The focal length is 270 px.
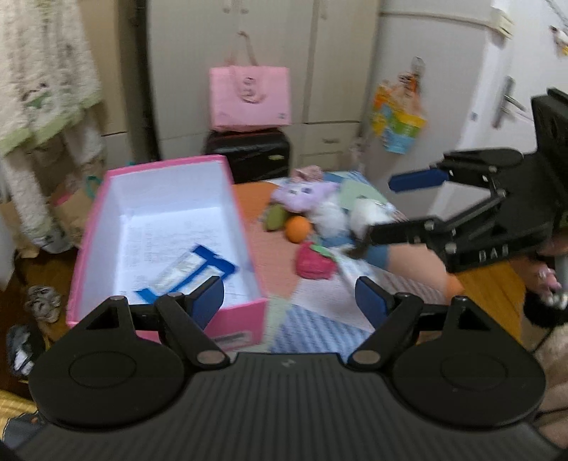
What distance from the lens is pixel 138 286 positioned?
0.331 metres

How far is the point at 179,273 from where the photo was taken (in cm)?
34.5

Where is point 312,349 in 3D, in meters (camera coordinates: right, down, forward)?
(0.032, 0.161, 0.300)

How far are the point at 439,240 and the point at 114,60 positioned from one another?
4.089ft

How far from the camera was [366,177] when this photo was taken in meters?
1.403

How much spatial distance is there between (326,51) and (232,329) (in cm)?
118.2

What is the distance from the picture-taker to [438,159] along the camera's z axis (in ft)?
2.883

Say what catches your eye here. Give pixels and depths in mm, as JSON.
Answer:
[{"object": "purple plush", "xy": [305, 195], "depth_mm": 425}, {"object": "blue-edged packet", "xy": [192, 266], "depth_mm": 358}, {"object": "white fluffy toy", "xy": [334, 216], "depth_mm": 437}, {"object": "pink strawberry", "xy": [314, 262], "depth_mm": 375}, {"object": "open pink box", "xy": [107, 199], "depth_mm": 341}, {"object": "pink bag", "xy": [250, 99], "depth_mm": 950}]

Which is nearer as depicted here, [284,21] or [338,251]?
[338,251]

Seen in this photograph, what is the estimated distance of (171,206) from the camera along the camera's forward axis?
445 millimetres

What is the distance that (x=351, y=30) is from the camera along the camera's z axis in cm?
97.1

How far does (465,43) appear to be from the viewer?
602 millimetres

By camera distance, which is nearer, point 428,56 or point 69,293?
point 428,56

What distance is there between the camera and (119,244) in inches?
14.64

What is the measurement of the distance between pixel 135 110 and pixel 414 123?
1251 millimetres

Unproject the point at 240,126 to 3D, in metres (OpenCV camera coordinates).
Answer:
(-0.180, -0.362, 0.975)

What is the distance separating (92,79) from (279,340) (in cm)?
109.0

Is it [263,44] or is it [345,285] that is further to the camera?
[263,44]
